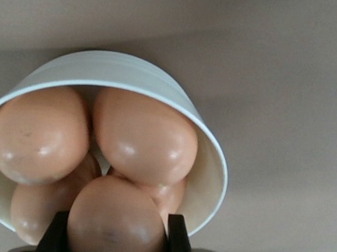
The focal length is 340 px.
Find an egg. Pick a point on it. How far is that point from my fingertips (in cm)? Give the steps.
Where the fingertips would meet: at (121, 232), depth ≈ 16.4 cm
Egg: at (117, 241), depth ≈ 12.6 cm
Forward = object depth - fingertip depth = 12.6 - 16.4 = -3.8 cm
Right of the fingertips ≈ 0.1 cm
Down from the fingertips ≈ -1.0 cm
Straight-line distance = sqrt(forward^2 + right^2 + down^2) = sqrt((-3.8)^2 + 0.1^2 + (-1.0)^2) = 3.9 cm
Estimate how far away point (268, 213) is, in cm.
24.0
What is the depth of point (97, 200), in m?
0.134
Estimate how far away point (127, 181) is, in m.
0.145
